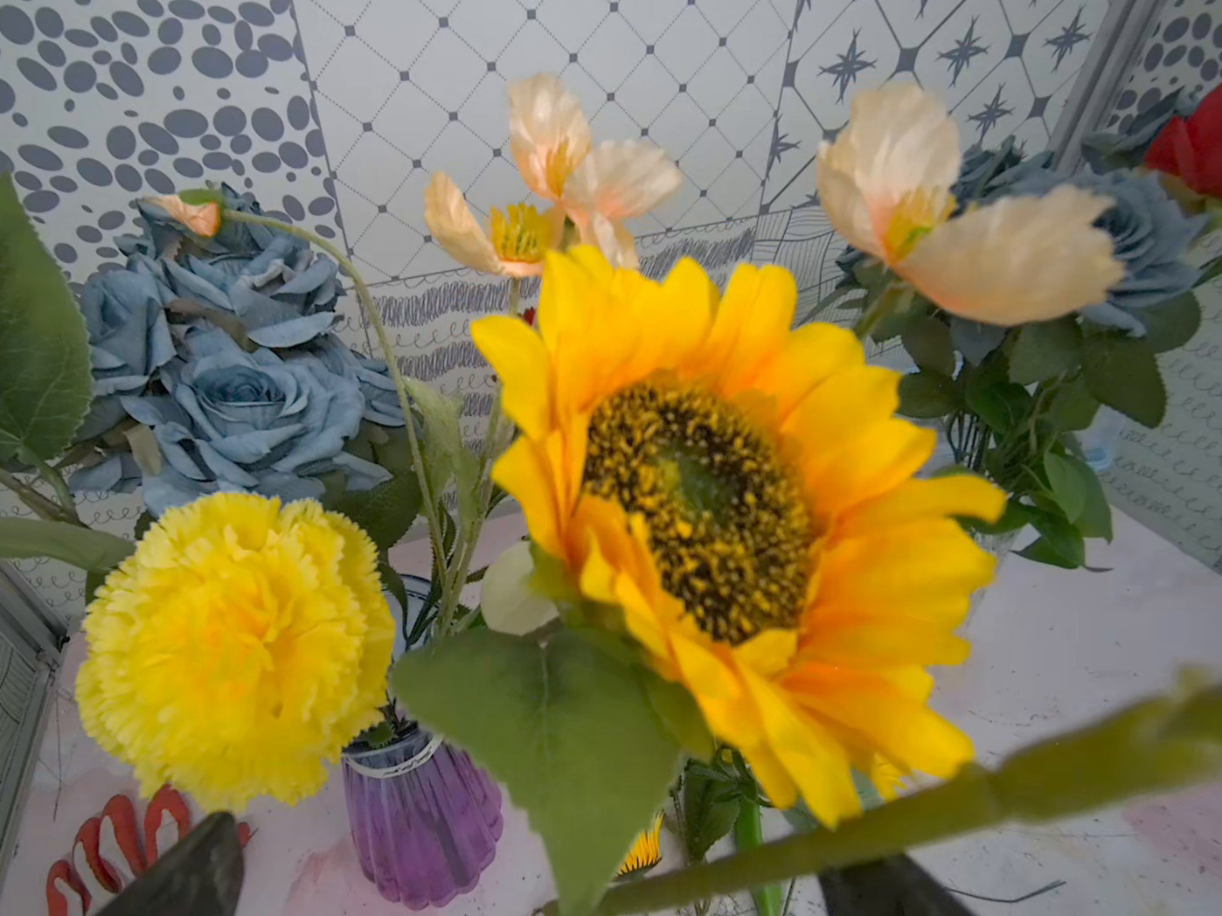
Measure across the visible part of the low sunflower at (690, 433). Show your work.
Physical size: about 8.7 cm
Edges: (544, 277), (930, 689)
Size in the image = sqrt((930 - 544)^2 + (689 - 277)^2) = 565 px
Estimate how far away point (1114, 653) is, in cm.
52.9
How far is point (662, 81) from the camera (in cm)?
50.2
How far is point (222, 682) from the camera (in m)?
0.144
